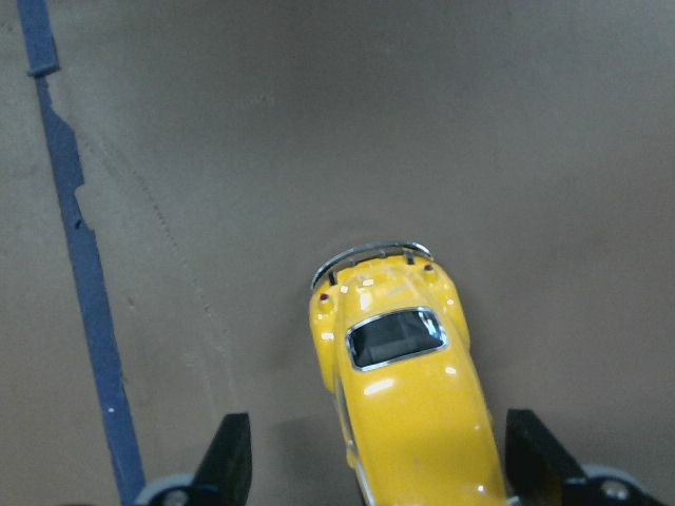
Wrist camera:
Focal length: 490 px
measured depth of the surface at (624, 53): 17.3 centimeters
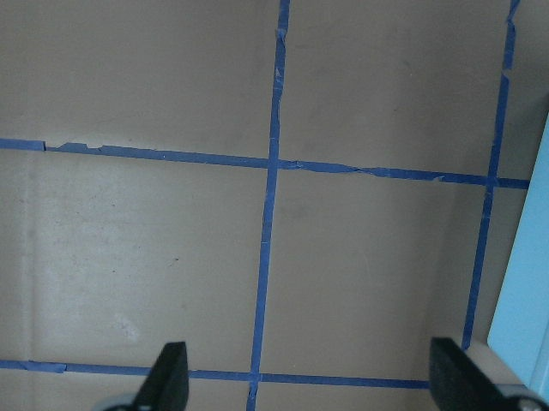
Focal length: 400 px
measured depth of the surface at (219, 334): 44.1 centimeters
